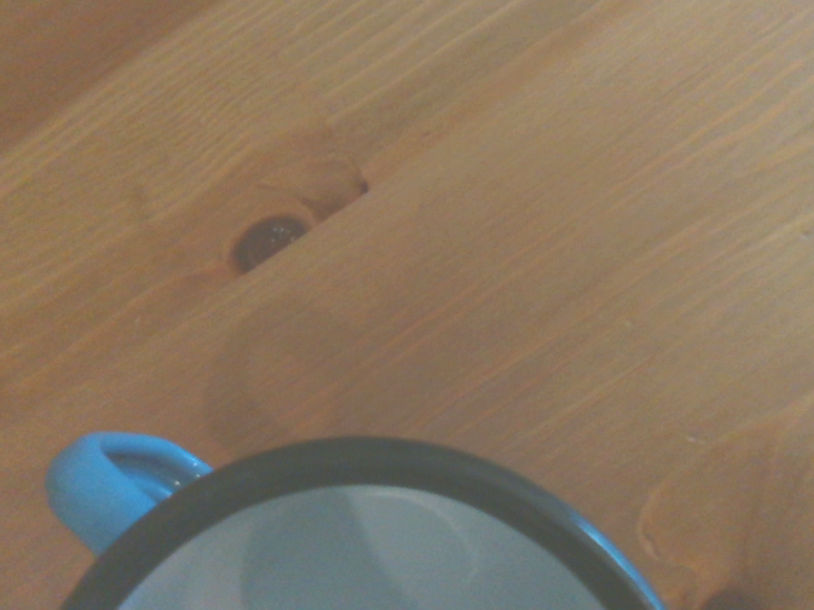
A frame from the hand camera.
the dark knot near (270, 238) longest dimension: 16 mm
